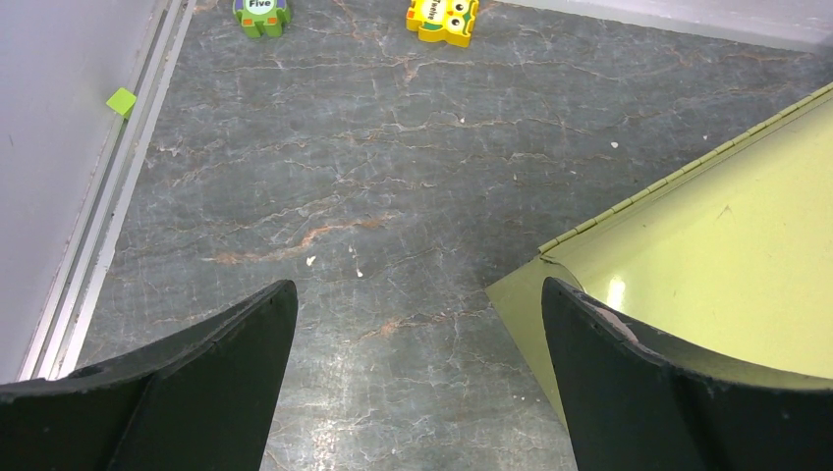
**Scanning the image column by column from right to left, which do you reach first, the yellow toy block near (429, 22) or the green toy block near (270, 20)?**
the yellow toy block

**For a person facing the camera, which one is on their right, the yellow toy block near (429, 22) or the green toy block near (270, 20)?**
the green toy block

